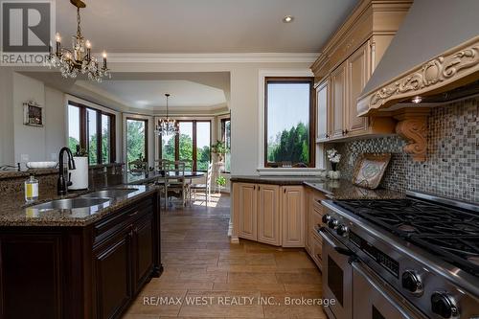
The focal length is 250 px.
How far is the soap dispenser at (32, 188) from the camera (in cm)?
170.4
